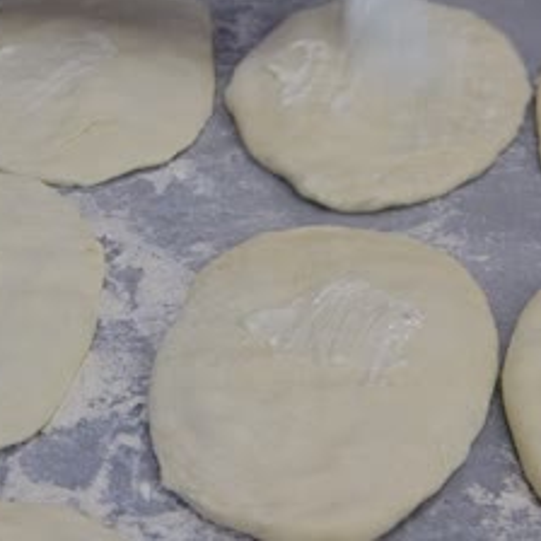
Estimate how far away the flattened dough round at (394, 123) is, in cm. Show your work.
Endpoints: (224, 98), (530, 98)
Actual size ≈ 12.1 cm
Apparent size = 530 - 224 = 306 px
Focal length ≈ 1980 px
Depth = focal length * actual size / apparent size = 1980 * 12.1 / 306 = 78.3 cm
